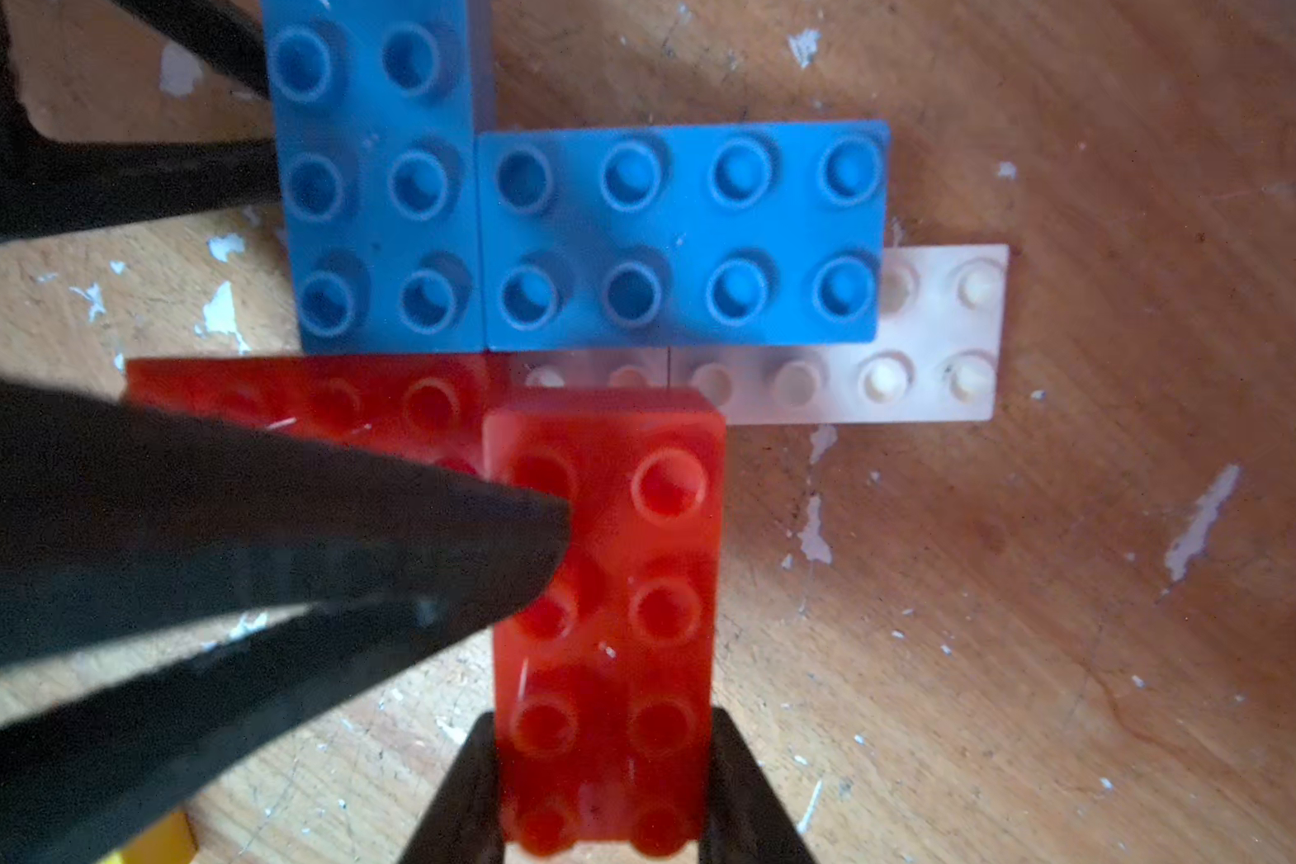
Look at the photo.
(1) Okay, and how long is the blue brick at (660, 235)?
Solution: 64 millimeters
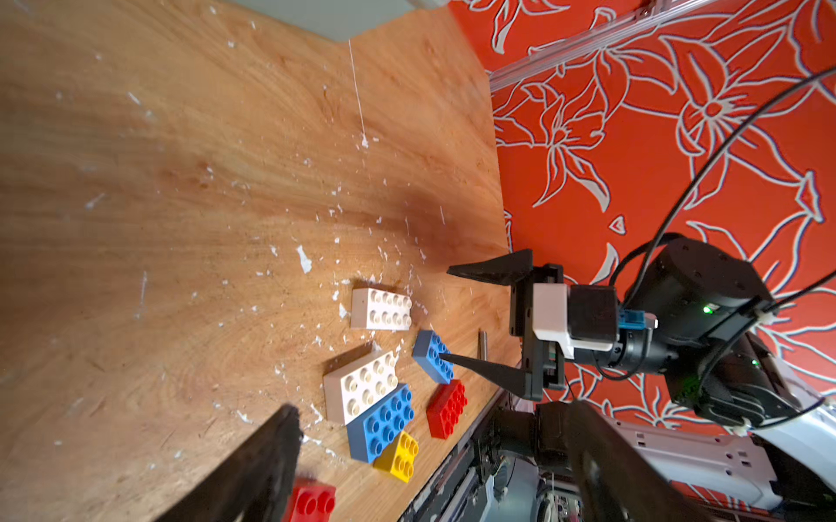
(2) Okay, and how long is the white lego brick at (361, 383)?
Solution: 63 millimeters
